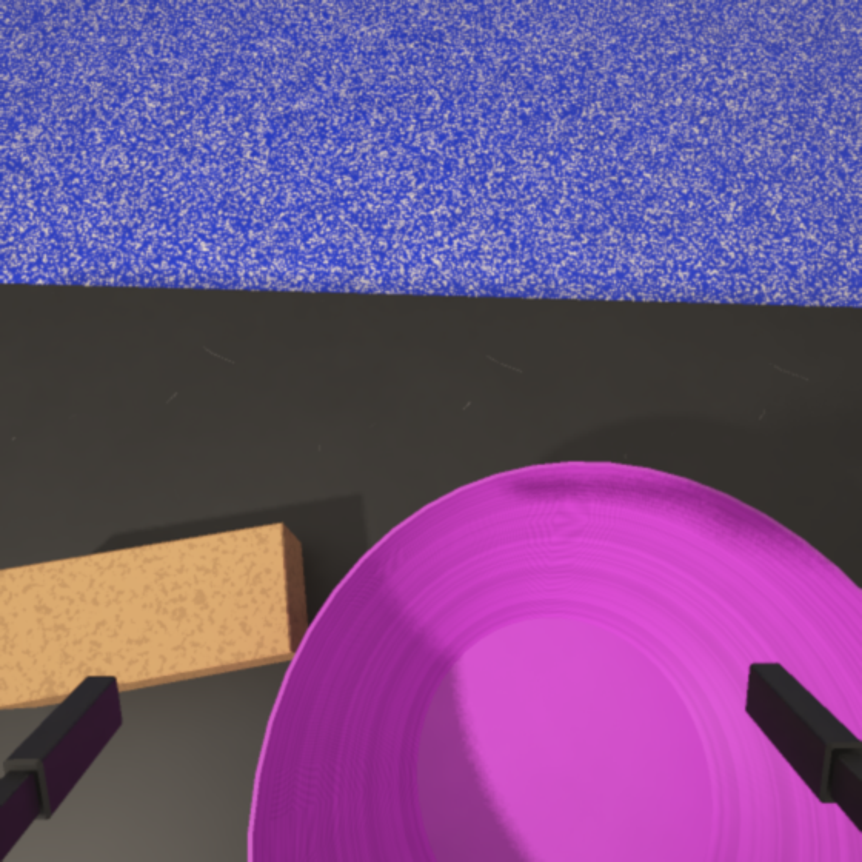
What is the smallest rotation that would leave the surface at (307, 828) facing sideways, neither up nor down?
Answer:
26°.
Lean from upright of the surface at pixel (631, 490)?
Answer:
17°.
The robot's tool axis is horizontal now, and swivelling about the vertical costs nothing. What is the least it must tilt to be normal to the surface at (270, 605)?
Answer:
90°.
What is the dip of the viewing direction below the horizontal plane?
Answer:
66°.
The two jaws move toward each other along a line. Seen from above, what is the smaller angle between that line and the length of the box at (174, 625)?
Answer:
9°.
